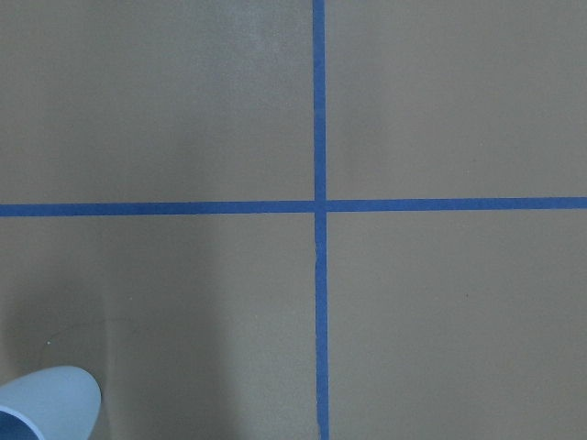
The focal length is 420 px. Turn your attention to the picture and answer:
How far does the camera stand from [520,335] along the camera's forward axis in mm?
368

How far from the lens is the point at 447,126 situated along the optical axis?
36.1cm

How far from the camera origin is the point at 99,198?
1.132ft

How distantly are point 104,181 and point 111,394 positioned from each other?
0.574 ft

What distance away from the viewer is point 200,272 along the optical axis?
35.0 cm

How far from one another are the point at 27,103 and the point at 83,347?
204 mm

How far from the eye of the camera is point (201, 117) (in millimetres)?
350

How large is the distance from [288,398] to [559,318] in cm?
24.7

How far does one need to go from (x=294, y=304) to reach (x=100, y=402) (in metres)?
0.175

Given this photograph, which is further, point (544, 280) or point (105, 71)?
point (544, 280)

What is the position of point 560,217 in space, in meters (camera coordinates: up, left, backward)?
(0.001, -0.233, -0.369)

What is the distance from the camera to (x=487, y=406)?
1.202ft

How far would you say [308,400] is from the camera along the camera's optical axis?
1.170ft

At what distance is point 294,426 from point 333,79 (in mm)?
294

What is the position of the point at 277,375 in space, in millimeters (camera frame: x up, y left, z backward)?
(-132, 14, -355)

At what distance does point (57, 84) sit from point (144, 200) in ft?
0.383

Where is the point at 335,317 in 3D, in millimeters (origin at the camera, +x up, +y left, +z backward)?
(-84, -35, -357)

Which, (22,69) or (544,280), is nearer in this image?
(22,69)

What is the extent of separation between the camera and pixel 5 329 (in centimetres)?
34.2

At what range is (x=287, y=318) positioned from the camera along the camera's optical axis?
1.164 feet
